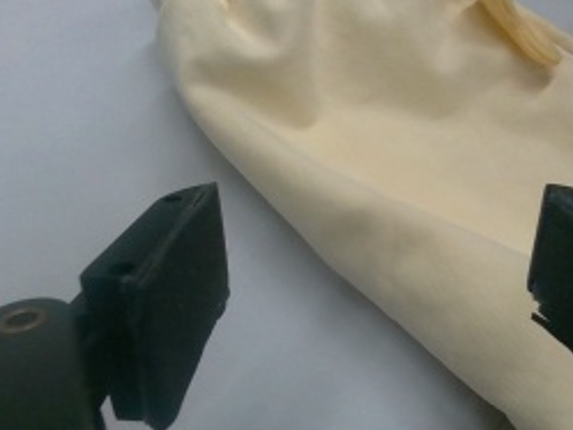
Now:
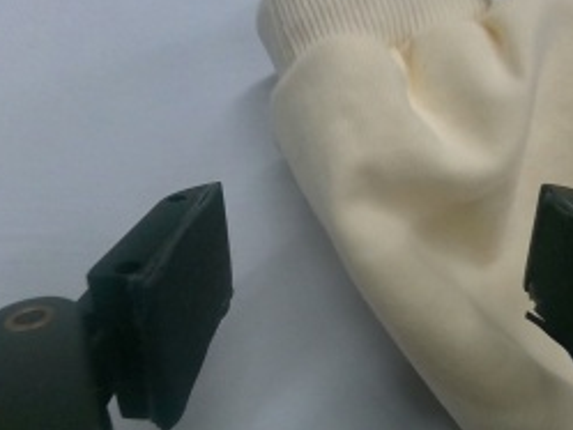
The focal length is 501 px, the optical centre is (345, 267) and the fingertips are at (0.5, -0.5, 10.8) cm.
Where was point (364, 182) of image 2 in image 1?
[199, 71]
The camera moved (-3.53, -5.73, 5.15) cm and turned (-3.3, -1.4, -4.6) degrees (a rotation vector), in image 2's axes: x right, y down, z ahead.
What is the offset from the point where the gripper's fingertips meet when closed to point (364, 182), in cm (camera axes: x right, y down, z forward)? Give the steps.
Match in image 1: (199, 71)
Lens distortion: small
Without the rotation = (199, 71) rotated by (3.3, 1.4, 4.6) degrees = (226, 27)
Disparity in y = 27 − 182 = -155 px
Pixels from centre = 27 − 267 = -240 px
Depth = (focal length × move down − pixels from centre × move ahead) / disparity = (501 × (-5.73) − (-240) × 5.15) / (-155) = (-2870.73 − (-1236)) / (-155) = -1634.73 / (-155) = 10.5 cm
Right of the camera = (x − centre x) × depth / focal length = (364 − 345) × 10.5 / 501 = 0.4 cm
Down from the camera = (y − centre y) × depth / focal length = (182 − 267) × 10.5 / 501 = -1.8 cm
Offset = (right, down, depth) − fingertips = (0.4, -1.8, 10.5) − (0.5, -0.5, 10.8) = (-0.1, -1.3, -0.3) cm
Would closing now pinch that exact spot? maybe
